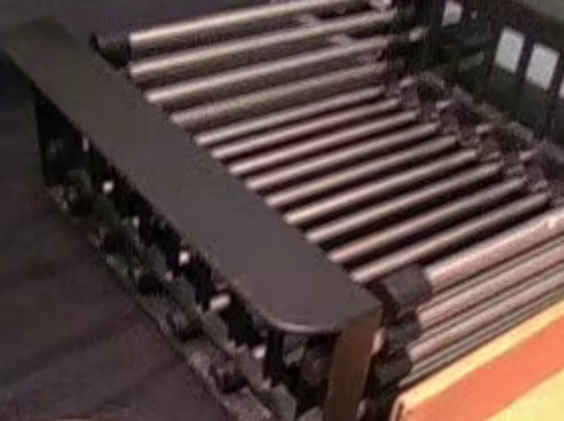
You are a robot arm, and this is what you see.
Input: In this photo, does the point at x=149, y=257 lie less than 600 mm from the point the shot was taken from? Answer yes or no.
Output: yes
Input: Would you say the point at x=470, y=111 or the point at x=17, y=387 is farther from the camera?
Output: point at x=470, y=111
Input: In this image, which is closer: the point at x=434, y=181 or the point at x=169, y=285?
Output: point at x=169, y=285
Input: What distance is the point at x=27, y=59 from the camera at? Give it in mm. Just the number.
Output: 317
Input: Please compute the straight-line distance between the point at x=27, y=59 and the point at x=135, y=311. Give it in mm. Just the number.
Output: 109
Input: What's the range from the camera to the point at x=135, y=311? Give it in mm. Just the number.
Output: 328
